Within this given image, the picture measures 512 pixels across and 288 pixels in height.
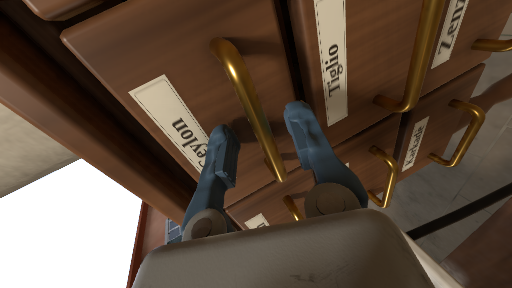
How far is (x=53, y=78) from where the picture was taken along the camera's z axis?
92mm

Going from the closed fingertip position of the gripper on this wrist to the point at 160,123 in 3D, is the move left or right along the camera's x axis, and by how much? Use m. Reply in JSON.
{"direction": "left", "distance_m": 0.064}

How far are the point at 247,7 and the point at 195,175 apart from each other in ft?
0.394

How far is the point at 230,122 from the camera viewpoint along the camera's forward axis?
13.2cm

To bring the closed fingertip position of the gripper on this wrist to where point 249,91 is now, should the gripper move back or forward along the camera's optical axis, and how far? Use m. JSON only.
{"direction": "back", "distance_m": 0.035}

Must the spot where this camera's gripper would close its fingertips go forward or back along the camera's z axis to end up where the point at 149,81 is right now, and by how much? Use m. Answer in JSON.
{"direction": "back", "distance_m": 0.022}

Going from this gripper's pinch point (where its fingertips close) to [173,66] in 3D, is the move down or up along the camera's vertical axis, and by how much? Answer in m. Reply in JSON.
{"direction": "up", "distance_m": 0.032}

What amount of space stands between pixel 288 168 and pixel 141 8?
15.9 centimetres

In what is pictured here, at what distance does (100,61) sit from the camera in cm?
8.9

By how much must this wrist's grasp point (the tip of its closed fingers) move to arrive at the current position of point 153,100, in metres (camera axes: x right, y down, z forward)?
(-0.063, -0.015, -0.016)

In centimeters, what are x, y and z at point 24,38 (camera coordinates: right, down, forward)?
(-11.3, -5.2, 8.8)

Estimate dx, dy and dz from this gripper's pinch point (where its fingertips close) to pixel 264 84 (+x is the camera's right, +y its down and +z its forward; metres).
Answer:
(0.003, -0.031, 0.003)

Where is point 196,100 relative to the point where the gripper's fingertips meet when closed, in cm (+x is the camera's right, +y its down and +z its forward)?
(-4.1, -1.7, -0.7)

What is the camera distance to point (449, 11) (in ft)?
0.485

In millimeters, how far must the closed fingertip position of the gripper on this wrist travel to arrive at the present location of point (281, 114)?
31

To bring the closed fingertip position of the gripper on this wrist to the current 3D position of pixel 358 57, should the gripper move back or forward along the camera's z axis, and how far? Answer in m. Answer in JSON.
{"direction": "forward", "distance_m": 0.019}

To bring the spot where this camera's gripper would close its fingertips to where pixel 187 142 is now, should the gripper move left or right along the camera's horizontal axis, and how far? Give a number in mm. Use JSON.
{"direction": "left", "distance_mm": 52}

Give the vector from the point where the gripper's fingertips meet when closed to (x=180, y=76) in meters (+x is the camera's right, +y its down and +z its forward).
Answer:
(-0.047, -0.028, -0.018)

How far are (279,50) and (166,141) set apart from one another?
0.097 metres

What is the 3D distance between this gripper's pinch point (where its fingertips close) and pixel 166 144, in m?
0.066
